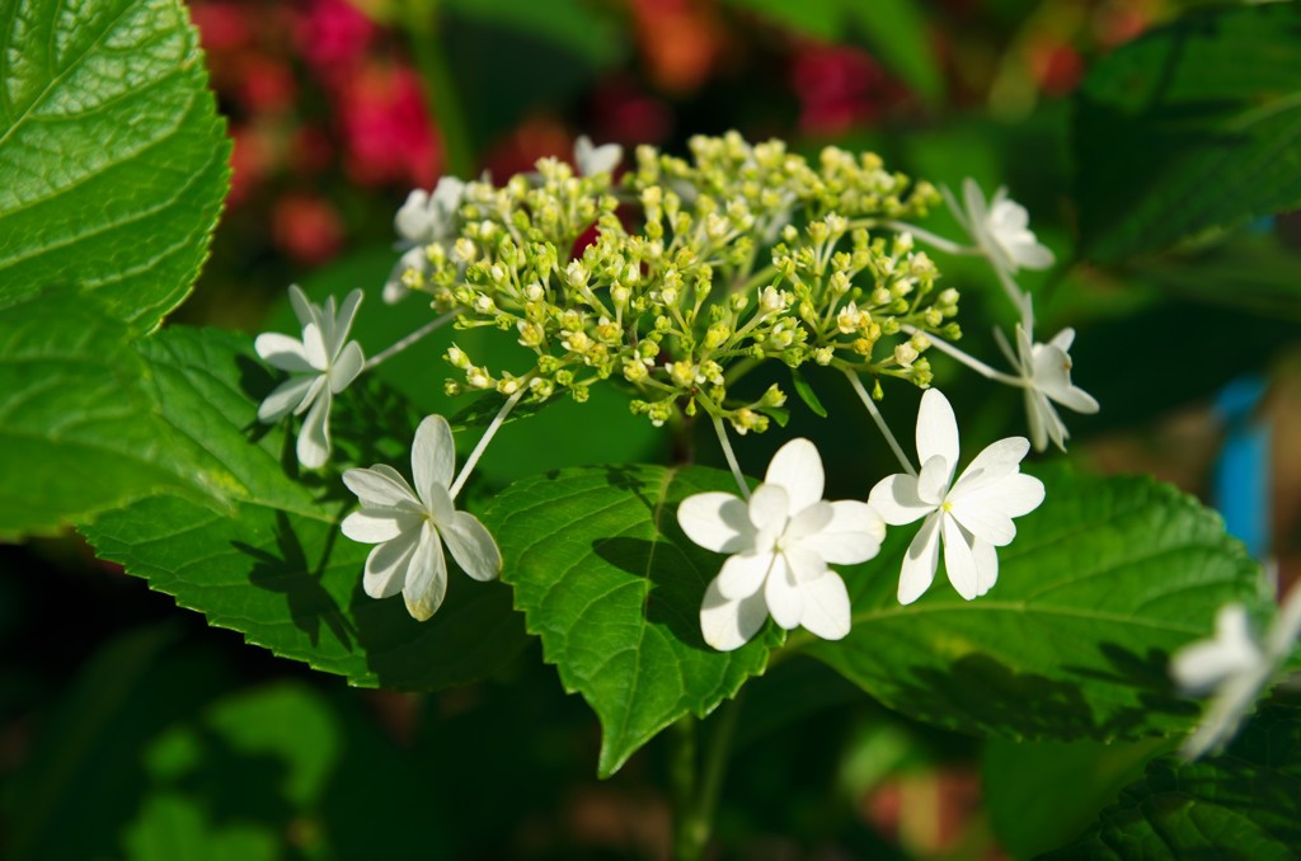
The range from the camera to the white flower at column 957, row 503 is three hundred three millimetres.
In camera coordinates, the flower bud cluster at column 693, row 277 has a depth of three hundred fifteen millimetres.
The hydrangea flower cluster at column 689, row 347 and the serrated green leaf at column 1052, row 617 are eighty-nine millimetres apart.
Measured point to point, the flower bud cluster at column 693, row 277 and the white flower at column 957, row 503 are fifty-nine millimetres apart.
